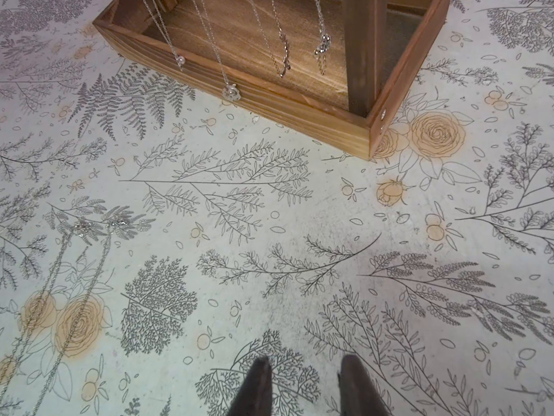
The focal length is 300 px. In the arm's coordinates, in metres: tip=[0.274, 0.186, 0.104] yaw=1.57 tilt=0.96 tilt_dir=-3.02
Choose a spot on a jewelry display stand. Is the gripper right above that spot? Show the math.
Jewelry display stand: at (381, 2)
Where the gripper would land: (332, 375)
Error right in the image ≈ 0.042 m
Error up in the image ≈ 0.156 m
Image right, in the arm's axes = (cos(yaw), sin(yaw)) = (cos(1.57), sin(1.57)) = (0.001, 1.000)
Image up, in the arm's axes = (-sin(yaw), cos(yaw)) = (-1.000, 0.001)
Move = error right × image right + error up × image up = 0.042 × (0.001, 1.000) + 0.156 × (-1.000, 0.001) = (-0.156, 0.042) m
Target = tip + move = (0.274, 0.186) + (-0.156, 0.042) = (0.118, 0.228) m
Distance to move = √((-0.156)² + 0.042²) = 0.162 m
Lined up (within 0.02 m)? 0.162 ≥ 0.02, so no
